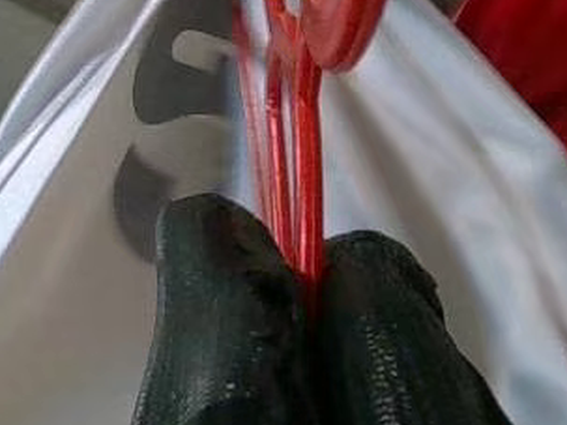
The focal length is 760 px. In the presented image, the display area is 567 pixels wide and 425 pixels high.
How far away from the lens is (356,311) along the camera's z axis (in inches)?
2.95

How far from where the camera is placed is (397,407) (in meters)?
0.065

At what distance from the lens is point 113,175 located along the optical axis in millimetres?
203

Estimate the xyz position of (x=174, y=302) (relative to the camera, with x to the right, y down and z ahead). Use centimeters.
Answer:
(-1.0, 0.9, 7.2)

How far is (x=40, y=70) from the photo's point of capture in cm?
20.1

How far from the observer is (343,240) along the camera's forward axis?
0.289 feet

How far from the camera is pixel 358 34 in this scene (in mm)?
76

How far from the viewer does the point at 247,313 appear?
0.226 feet

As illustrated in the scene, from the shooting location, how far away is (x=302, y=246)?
0.286 ft

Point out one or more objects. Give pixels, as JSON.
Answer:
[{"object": "white shirt", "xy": [101, 294]}]

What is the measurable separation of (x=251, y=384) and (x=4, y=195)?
155mm

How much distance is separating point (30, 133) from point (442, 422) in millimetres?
164

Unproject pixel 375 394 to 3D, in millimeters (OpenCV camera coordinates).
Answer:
(8, 16, 67)

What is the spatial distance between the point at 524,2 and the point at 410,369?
36.9 centimetres

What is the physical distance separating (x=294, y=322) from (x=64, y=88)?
14.9 cm
